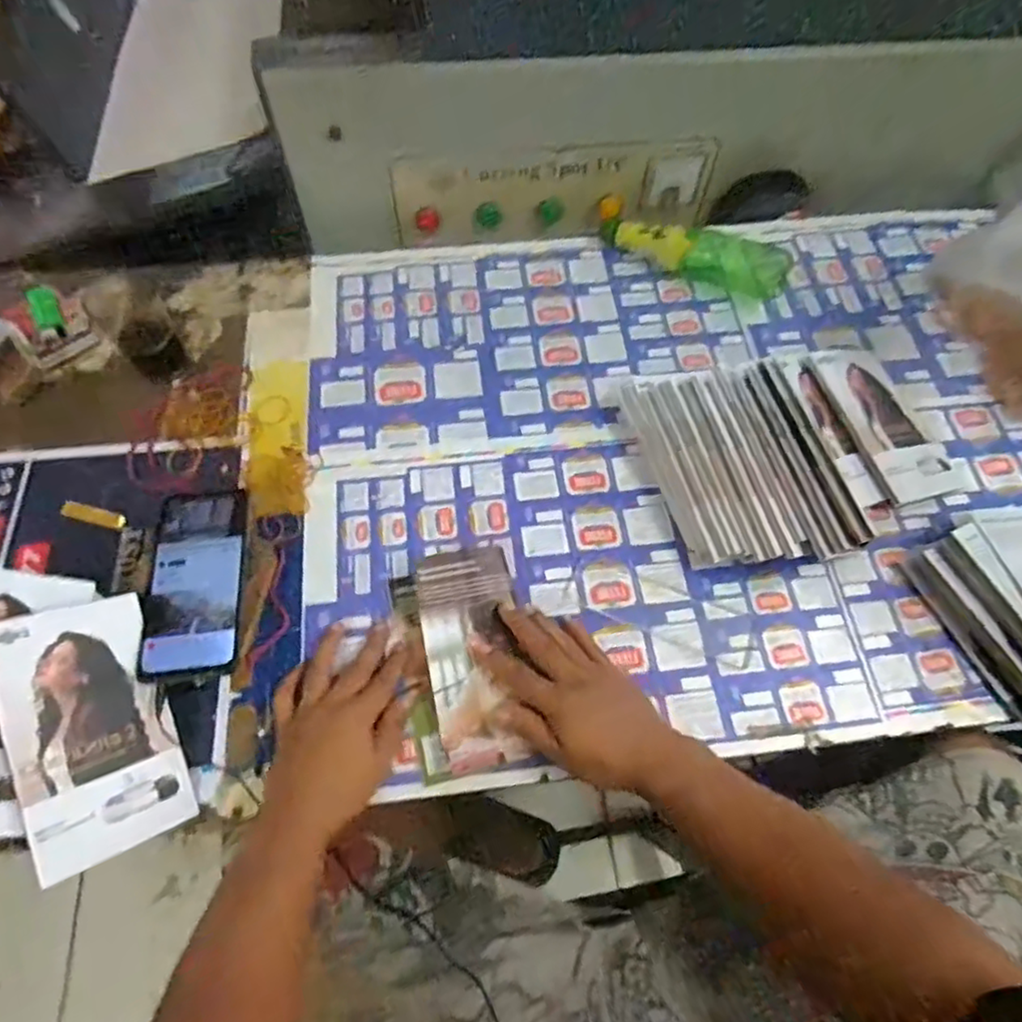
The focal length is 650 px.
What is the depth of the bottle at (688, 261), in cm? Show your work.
Endpoints: (603, 225), (786, 283)
Physical span ≈ 22.1 cm
Apparent span = √((786 − 603)² + (283 − 225)²) = 192 px
Depth = focal length × physical span ÷ apparent span = 650 × 22.1 ÷ 192 = 74.8 cm
